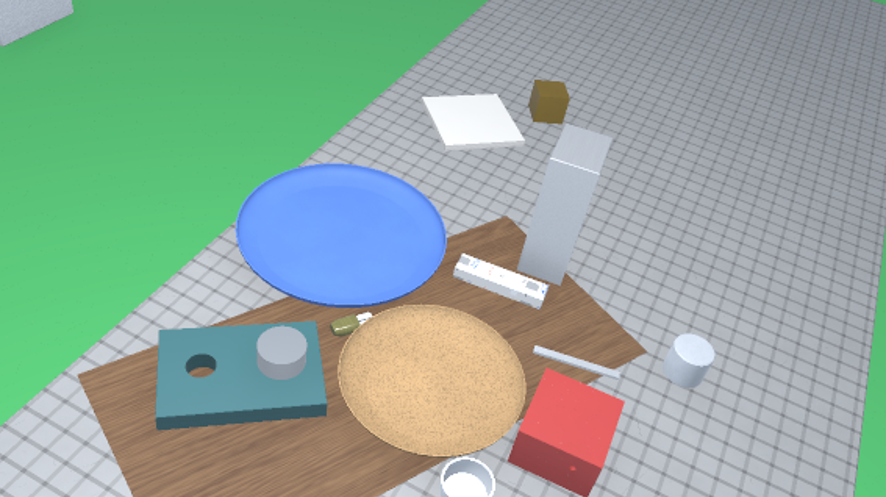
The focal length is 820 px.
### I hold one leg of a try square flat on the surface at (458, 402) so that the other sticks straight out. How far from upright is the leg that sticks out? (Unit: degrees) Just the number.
0

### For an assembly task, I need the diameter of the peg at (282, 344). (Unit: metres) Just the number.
0.043

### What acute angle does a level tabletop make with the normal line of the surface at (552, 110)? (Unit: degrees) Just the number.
0

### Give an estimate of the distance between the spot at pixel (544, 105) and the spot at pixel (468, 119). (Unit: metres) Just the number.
0.105

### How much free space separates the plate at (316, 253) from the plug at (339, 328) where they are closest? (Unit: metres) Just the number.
0.005

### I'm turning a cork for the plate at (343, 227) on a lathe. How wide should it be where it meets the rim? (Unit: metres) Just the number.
0.218

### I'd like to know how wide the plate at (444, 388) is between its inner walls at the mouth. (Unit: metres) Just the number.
0.167

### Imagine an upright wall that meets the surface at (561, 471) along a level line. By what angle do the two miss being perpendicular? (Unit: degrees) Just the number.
90

